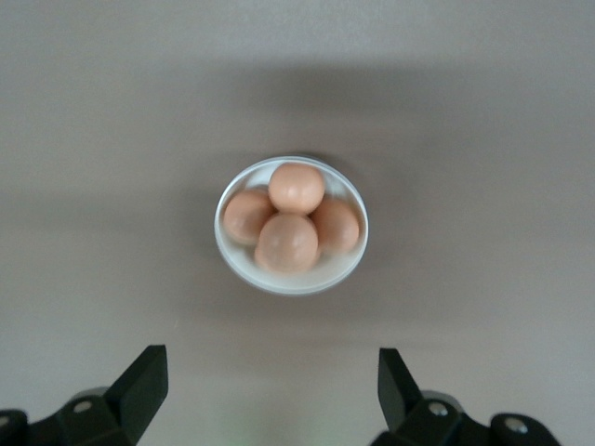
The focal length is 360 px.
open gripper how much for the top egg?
1.6 inches.
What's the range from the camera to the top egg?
10.2 inches.
